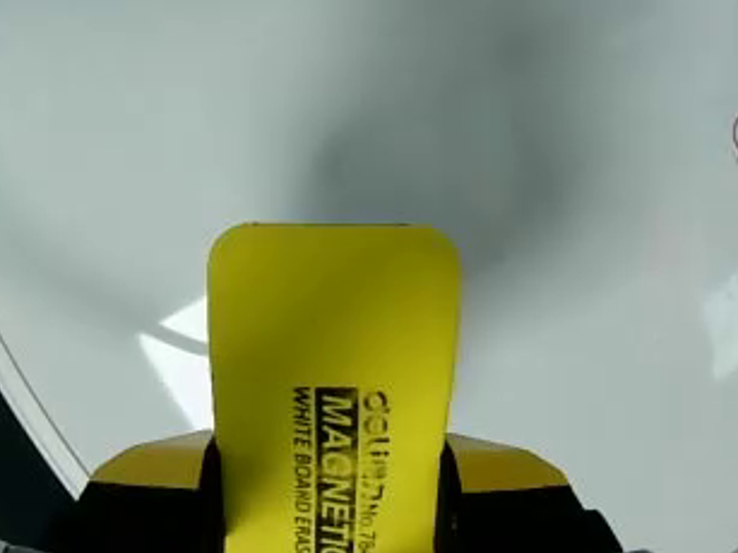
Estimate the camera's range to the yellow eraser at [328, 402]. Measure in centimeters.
9.2
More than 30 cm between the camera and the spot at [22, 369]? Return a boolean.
false
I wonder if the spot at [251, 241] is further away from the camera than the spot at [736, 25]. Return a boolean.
false
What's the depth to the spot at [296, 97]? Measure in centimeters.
16.6
